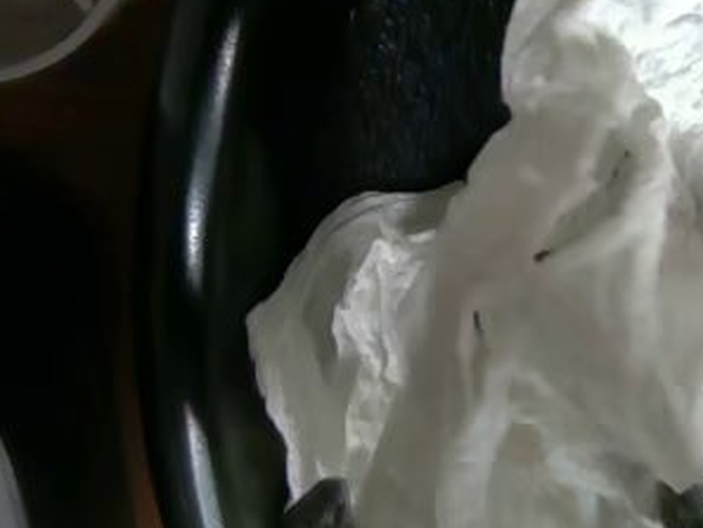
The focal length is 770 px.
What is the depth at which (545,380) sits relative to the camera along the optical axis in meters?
0.083

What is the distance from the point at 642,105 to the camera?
0.283 ft

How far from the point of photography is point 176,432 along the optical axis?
110 millimetres

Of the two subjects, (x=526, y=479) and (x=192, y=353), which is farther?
(x=192, y=353)

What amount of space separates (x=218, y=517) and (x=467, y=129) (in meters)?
0.066

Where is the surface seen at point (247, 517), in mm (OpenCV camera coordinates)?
(-15, 38, 122)

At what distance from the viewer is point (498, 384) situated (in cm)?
8.4

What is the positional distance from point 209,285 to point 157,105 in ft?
0.079

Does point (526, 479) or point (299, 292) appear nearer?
point (526, 479)

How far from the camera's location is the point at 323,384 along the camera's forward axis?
0.098m

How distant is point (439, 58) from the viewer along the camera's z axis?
9.9 cm

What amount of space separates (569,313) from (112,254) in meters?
0.066

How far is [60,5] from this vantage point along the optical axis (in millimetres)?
100

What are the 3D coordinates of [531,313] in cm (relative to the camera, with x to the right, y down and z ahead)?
(2.0, 0.6, 8.4)

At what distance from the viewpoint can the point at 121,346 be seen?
0.123 metres

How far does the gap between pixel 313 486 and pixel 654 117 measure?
6.2 cm

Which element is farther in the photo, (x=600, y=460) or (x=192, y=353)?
(x=192, y=353)

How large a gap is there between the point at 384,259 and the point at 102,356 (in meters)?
0.052

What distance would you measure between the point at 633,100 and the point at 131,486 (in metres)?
0.102

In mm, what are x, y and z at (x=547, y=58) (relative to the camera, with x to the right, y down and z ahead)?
(23, -24, 87)

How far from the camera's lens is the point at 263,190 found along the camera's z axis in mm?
103
